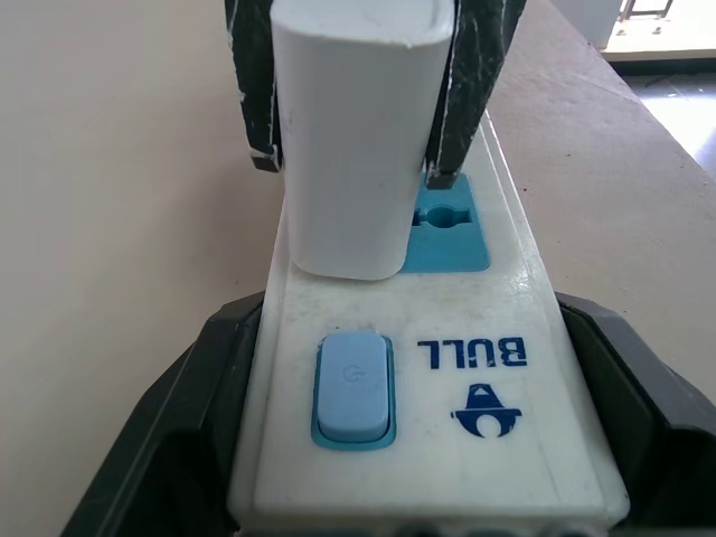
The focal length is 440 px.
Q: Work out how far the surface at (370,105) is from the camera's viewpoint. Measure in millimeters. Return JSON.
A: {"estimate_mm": 62}
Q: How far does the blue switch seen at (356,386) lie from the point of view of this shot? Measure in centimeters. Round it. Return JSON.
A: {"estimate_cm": 7}
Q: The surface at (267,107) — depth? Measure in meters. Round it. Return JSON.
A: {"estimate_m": 0.07}
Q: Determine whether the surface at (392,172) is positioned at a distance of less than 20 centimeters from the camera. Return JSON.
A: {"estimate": true}
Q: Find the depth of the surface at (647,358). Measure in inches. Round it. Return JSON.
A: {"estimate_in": 3}
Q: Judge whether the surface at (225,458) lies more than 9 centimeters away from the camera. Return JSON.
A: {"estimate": false}
